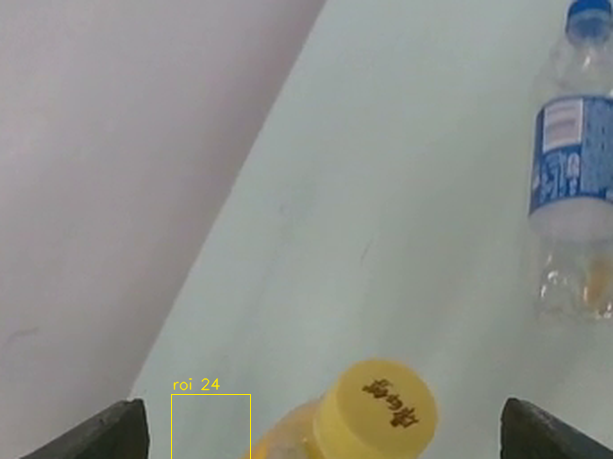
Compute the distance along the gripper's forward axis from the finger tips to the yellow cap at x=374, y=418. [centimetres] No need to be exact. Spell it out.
two centimetres
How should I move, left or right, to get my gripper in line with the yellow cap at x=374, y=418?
right
